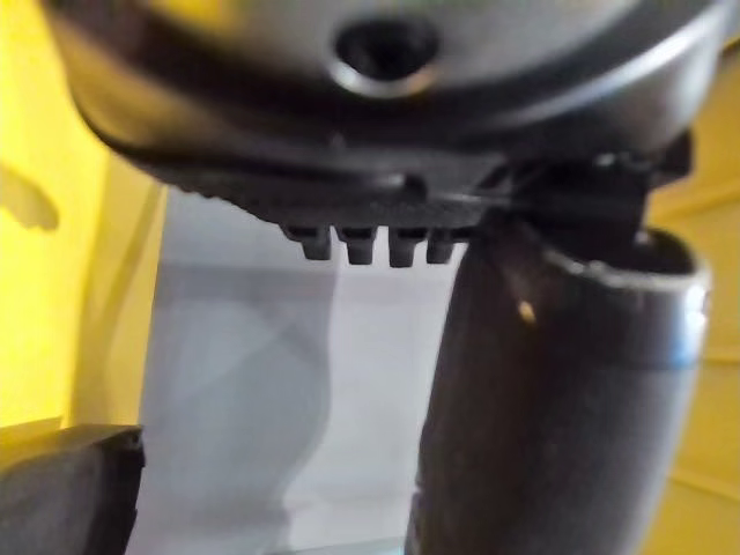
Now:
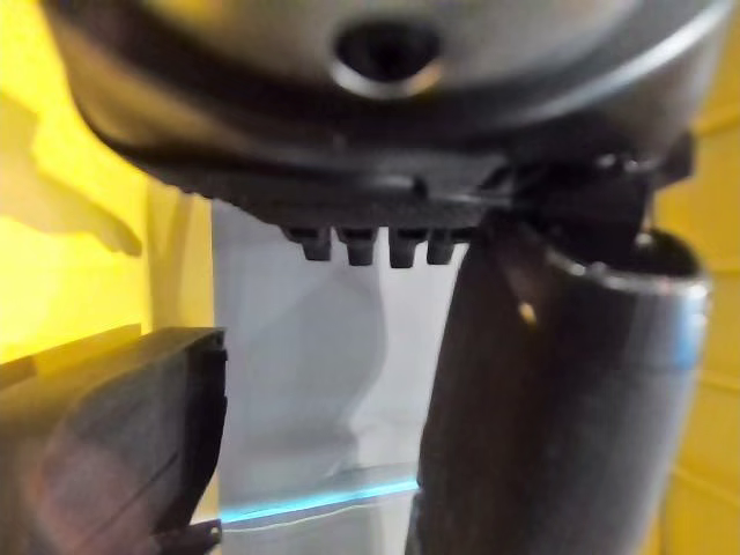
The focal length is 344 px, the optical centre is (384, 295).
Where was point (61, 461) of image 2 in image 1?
out of view
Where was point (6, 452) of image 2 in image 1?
out of view
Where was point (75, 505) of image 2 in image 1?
out of view
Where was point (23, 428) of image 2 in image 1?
out of view
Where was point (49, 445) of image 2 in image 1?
out of view
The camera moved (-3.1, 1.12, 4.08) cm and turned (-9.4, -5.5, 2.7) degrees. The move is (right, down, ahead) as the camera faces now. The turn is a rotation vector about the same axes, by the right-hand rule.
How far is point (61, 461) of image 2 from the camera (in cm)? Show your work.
In image 1: out of view, so can't triangulate
Depth by eye: about 10.2 cm
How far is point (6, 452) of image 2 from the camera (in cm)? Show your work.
In image 1: out of view, so can't triangulate
Depth by eye: about 9.3 cm
